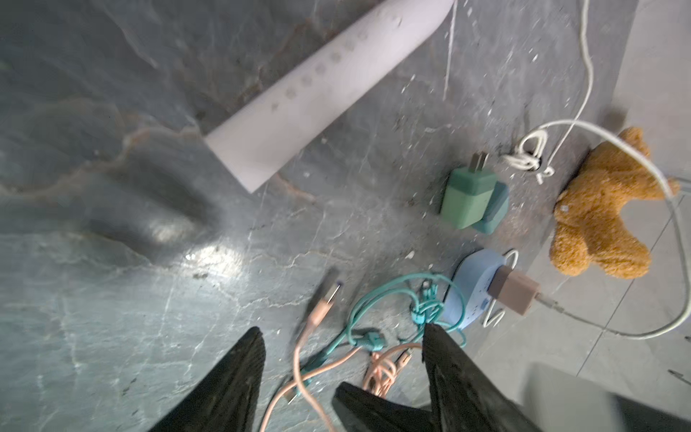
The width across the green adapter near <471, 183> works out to 4.1 cm.
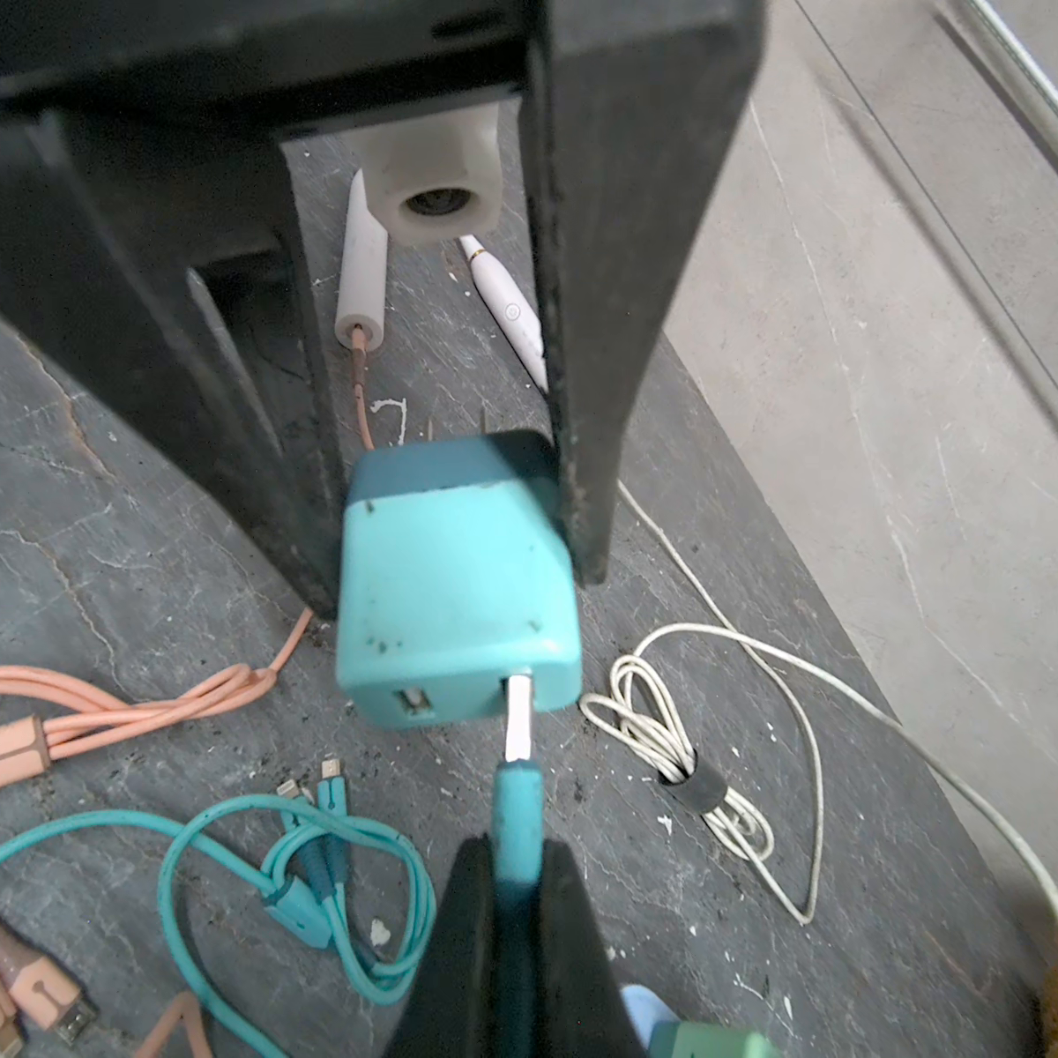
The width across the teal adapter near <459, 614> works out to 3.9 cm.
